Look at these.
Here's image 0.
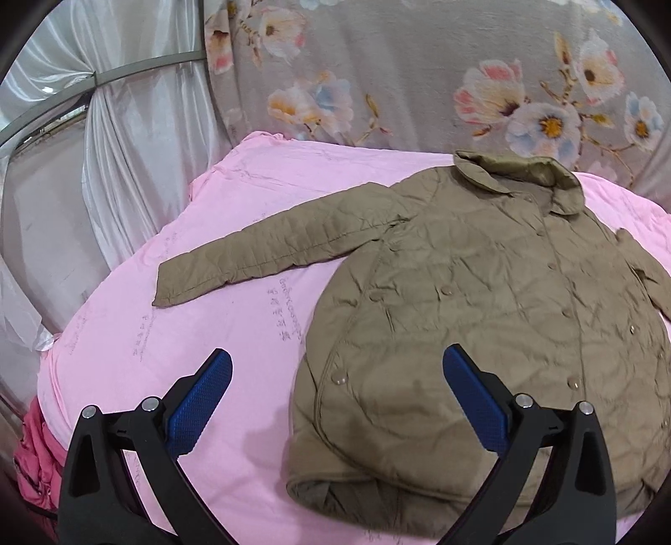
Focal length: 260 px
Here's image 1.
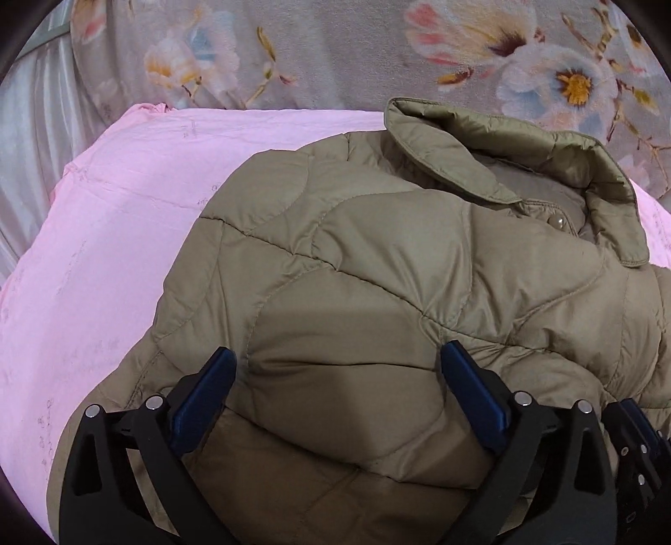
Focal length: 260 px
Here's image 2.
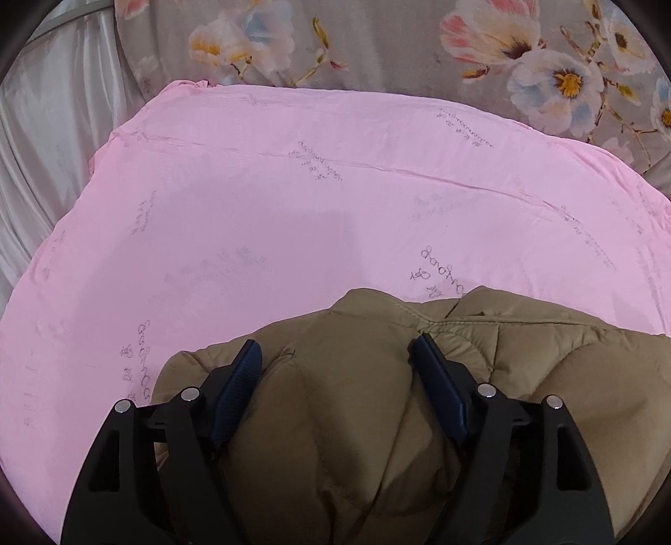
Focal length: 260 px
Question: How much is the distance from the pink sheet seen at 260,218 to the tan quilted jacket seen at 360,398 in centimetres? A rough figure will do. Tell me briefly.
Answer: They're about 18 cm apart.

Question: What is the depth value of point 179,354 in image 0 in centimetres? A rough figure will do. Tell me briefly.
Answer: Looks like 26 cm.

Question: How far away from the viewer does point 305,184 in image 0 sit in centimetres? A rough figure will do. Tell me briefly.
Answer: Around 53 cm.

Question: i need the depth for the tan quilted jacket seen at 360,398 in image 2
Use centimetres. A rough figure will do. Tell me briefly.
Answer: It's roughly 9 cm from the lens.

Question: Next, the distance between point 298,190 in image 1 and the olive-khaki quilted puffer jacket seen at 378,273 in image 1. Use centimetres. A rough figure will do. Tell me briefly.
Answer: I get 8 cm.

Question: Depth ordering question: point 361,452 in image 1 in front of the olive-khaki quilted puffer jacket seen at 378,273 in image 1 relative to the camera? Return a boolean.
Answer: True

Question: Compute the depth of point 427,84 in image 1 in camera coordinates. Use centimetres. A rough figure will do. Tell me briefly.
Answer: Somewhere near 28 cm.

